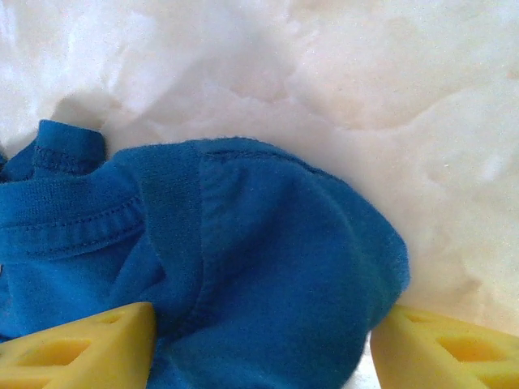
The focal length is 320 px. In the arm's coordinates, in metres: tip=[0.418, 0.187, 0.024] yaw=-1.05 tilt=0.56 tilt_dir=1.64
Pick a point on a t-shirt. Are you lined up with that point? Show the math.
T-shirt: pixel (268, 259)
Where the gripper would land: (261, 318)
Offset right in the picture ≈ 0.007 m
Offset up in the picture ≈ 0.024 m
Picture right, in the arm's axes = (cos(yaw), sin(yaw)) = (cos(-1.05), sin(-1.05)) = (0.498, -0.867)
Picture up, in the arm's axes = (-sin(yaw), cos(yaw)) = (0.867, 0.498)
Move = offset right × picture right + offset up × picture up = 0.007 × (0.498, -0.867) + 0.024 × (0.867, 0.498) = (0.024, 0.006) m
Target = tip + move = (0.418, 0.187) + (0.024, 0.006) = (0.442, 0.193) m
Length of the move = √(0.024² + 0.006²) = 0.025 m
Lined up (within 0.02 m)? 0.025 ≥ 0.02, so no
